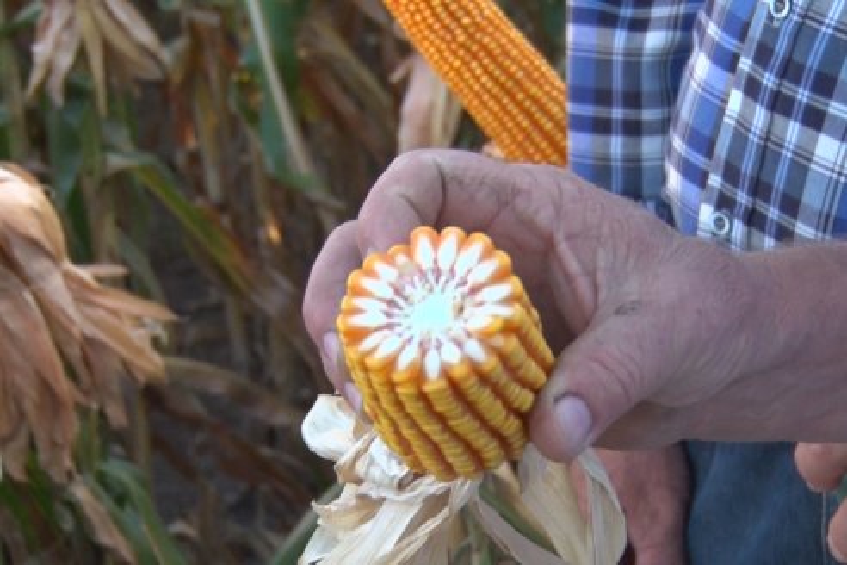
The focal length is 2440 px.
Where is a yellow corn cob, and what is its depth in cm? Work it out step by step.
Pixel: (445, 352)
Edges: (415, 229), (476, 474)
Span in the image = √((476 - 415)² + (474 - 229)²) = 252 px
Physical span ≈ 6.8 cm
Distance = focal length × physical span / span in the image = 2440 × 6.8 / 252 = 65.8 cm
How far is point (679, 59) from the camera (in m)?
0.935
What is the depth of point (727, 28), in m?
0.846
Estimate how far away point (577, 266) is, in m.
0.696
